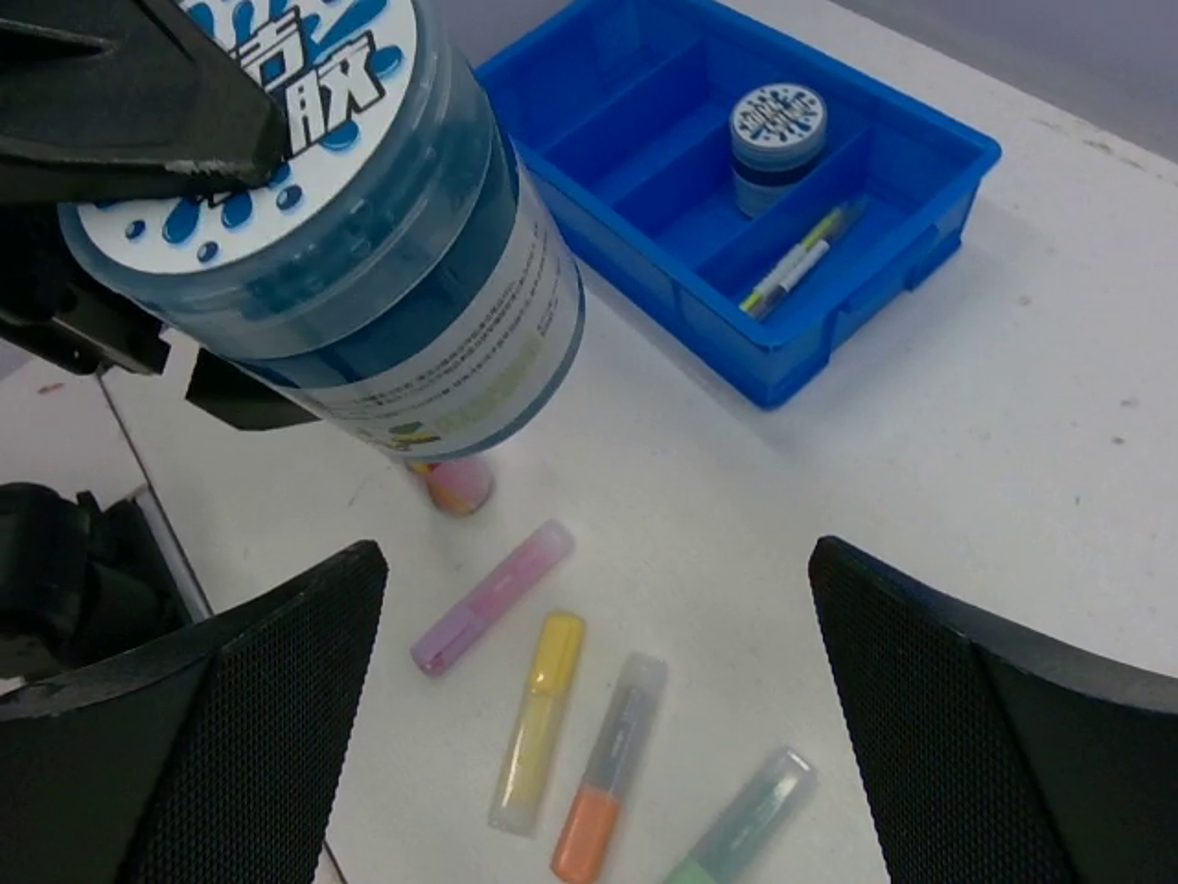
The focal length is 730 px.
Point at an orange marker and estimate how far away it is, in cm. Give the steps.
Location: (595, 811)
Edge pixels: (590, 763), (633, 778)
Span in the image = sqrt((633 - 590)^2 + (778 - 763)^2) = 46 px
Physical span: about 2.4 cm
Distance from the camera = focal length * physical span / span in the image = 730 * 2.4 / 46 = 38.1 cm
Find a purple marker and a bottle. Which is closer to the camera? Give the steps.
Purple marker: pixel (464, 625), depth: about 42.4 cm
Bottle: pixel (394, 284), depth: about 10.6 cm
Compare the depths: 10.6 < 42.4
Closer: bottle
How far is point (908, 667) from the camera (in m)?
0.10
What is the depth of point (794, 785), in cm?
36.7
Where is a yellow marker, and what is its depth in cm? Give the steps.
Location: (558, 652)
Edge pixels: (509, 832), (566, 613)
Span in the image = sqrt((566 - 509)^2 + (832 - 613)^2) = 226 px
Physical span: about 11.9 cm
Distance from the camera = focal length * physical span / span in the image = 730 * 11.9 / 226 = 38.4 cm
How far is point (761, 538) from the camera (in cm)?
43.0
